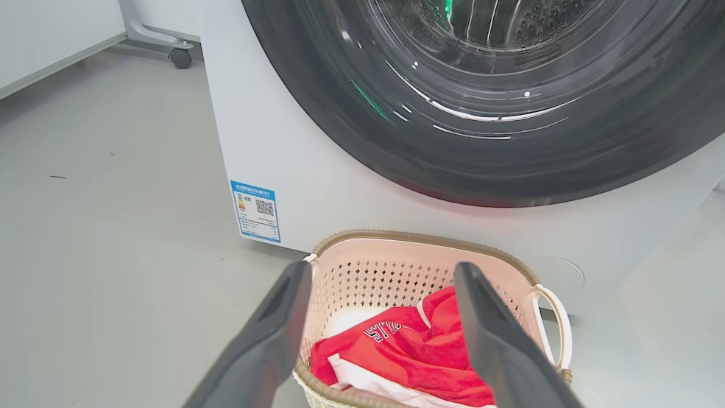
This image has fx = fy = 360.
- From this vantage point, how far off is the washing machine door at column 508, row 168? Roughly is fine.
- approx. 33 centimetres
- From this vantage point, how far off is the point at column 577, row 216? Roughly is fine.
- approx. 37 centimetres
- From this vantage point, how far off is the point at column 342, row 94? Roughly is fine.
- approx. 33 centimetres
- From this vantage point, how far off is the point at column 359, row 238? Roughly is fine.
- approx. 41 centimetres
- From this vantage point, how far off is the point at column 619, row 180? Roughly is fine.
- approx. 30 centimetres
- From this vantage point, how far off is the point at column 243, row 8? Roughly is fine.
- approx. 32 centimetres
